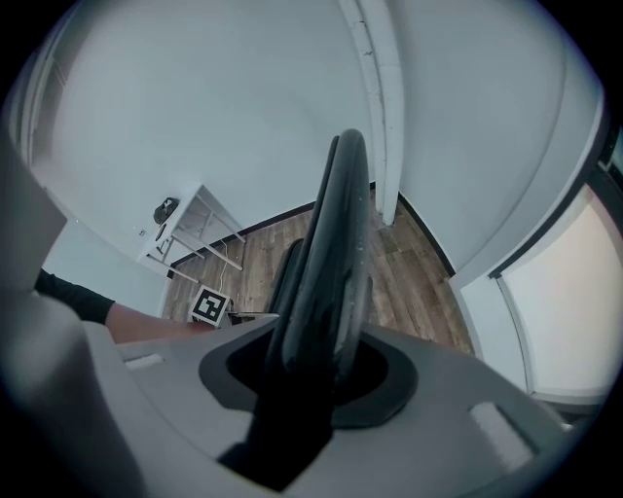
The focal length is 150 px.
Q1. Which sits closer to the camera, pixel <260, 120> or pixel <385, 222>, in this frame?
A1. Pixel <260, 120>

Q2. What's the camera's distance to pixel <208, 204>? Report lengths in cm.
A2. 131.3 cm

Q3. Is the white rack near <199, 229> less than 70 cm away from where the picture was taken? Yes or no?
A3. No

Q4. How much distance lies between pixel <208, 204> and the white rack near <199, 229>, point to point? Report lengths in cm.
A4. 32.5 cm

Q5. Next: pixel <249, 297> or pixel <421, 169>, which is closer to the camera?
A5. Pixel <421, 169>

